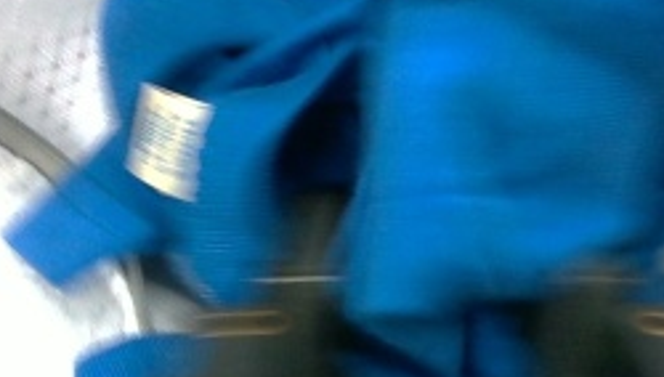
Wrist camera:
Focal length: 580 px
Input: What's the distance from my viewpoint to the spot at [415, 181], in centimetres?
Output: ~8.0 cm
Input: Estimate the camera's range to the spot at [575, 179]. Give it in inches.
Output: ~3.3 in
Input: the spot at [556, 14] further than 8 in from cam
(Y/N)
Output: N
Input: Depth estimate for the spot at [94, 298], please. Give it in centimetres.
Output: ~9.4 cm
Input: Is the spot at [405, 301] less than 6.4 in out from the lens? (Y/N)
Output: Y
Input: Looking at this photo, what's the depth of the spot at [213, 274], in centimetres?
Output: ~8.8 cm
